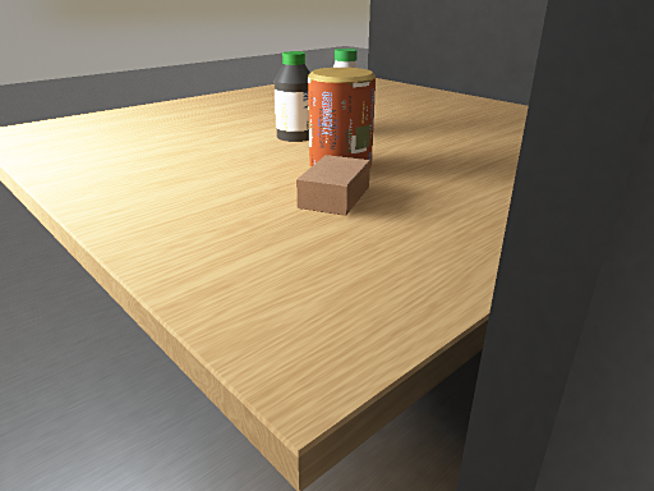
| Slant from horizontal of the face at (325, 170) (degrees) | 0° |
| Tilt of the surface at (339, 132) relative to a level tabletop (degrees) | 90° |
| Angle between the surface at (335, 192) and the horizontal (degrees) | 90° |
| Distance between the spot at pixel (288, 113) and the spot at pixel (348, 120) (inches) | 6.5 inches |
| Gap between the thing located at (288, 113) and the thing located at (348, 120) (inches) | 3.2 inches |
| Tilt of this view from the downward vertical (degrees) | 62° |
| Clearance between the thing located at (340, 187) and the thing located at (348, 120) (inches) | 0.5 inches |
